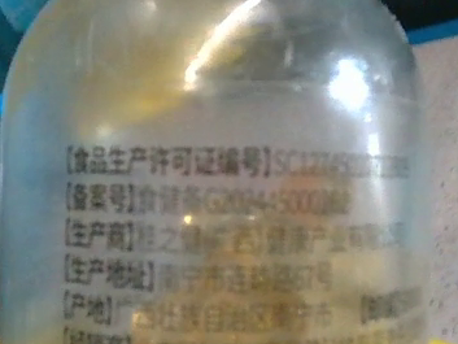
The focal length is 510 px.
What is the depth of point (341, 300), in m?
0.05
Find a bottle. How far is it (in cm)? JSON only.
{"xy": [212, 309], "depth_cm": 5.0}
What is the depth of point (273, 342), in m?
0.05
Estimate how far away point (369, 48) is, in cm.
5.8
